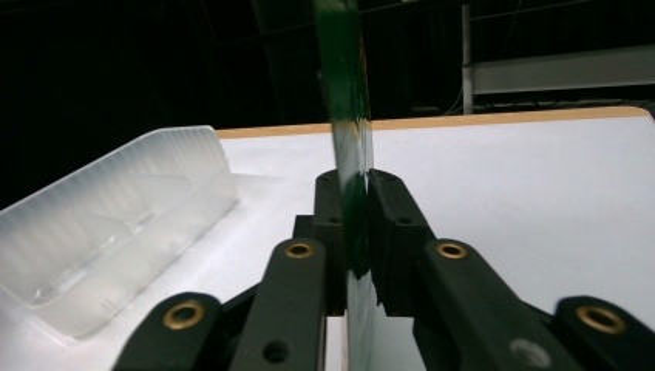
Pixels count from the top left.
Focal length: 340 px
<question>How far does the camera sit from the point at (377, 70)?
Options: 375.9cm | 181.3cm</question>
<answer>181.3cm</answer>
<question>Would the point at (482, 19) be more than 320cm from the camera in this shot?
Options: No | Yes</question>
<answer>No</answer>
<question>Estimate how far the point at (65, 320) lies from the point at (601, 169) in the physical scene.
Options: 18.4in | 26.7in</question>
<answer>18.4in</answer>
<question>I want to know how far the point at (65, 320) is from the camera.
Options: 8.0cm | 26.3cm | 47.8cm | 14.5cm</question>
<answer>26.3cm</answer>
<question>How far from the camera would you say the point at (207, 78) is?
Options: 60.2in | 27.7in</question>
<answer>60.2in</answer>
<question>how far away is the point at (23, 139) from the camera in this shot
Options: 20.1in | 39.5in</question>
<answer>39.5in</answer>
